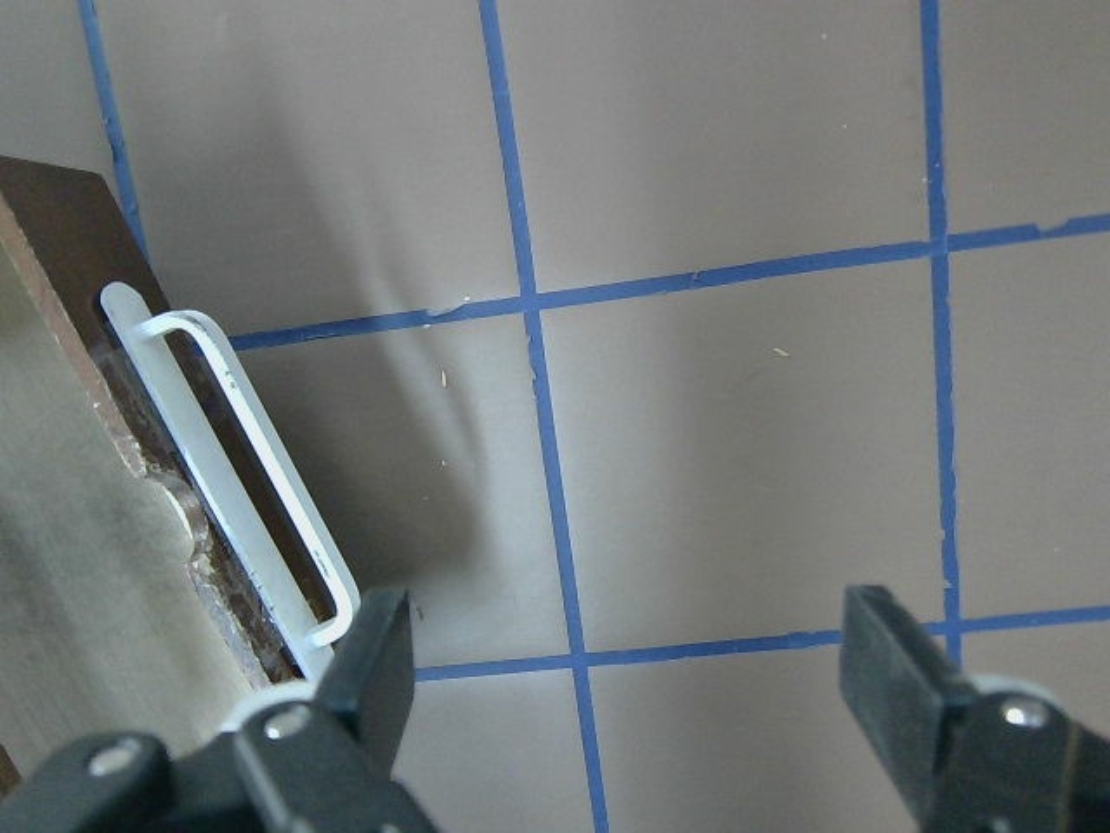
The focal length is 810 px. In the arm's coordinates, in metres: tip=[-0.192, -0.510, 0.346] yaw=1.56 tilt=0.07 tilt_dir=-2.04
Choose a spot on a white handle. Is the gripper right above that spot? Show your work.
White handle: pixel (141, 334)
Going straight down, the gripper lands at: (635, 378)
Error right in the picture ≈ -0.211 m
Error up in the picture ≈ 0.043 m
Picture right, in the arm's axes = (cos(yaw), sin(yaw)) = (cos(1.56), sin(1.56)) = (0.011, 1.000)
Picture up, in the arm's axes = (-sin(yaw), cos(yaw)) = (-1.000, 0.011)
Move = error right × picture right + error up × picture up = -0.211 × (0.011, 1.000) + 0.043 × (-1.000, 0.011) = (-0.045, -0.211) m
New position = tip + move = (-0.192, -0.510) + (-0.045, -0.211) = (-0.237, -0.721) m
Length of the move = √((-0.045)² + (-0.211)²) = 0.216 m
Lined up (within 0.02 m)? 0.216 ≥ 0.02, so no
